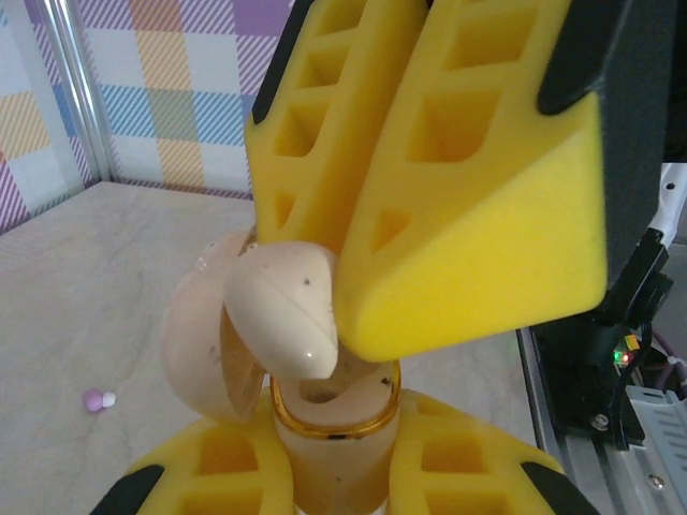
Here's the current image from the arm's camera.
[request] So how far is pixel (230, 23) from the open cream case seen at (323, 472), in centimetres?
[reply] Roughly 72.0 centimetres
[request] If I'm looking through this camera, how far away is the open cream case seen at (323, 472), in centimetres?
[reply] Roughly 6.5 centimetres
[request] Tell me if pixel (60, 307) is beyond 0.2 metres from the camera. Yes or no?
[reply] Yes
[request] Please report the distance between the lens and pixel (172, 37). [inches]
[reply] Roughly 26.5 inches
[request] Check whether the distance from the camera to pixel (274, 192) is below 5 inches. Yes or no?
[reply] Yes
